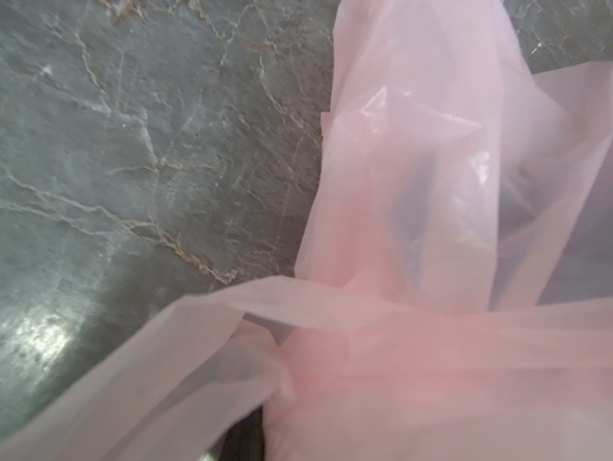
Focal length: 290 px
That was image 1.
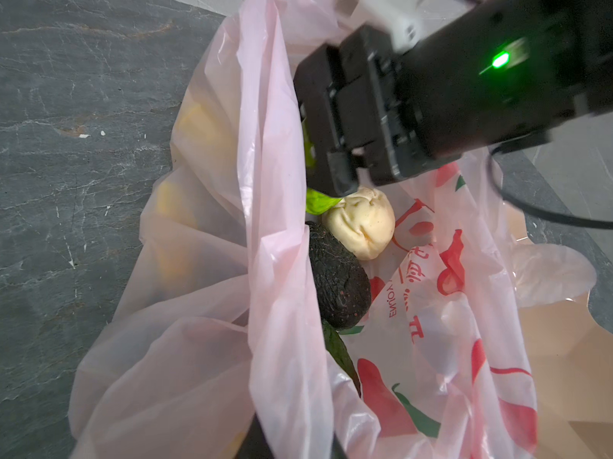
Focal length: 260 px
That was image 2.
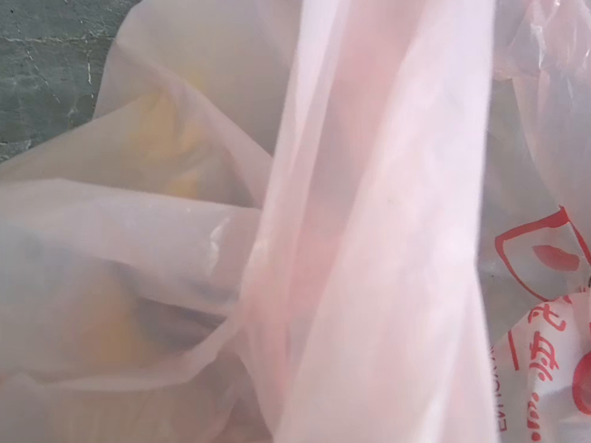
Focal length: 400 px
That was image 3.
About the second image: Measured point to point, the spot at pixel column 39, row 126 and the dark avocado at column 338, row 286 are 273 millimetres apart.
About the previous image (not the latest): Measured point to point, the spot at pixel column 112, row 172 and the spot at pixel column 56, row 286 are 95 millimetres apart.
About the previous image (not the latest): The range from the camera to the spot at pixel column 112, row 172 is 209 millimetres.
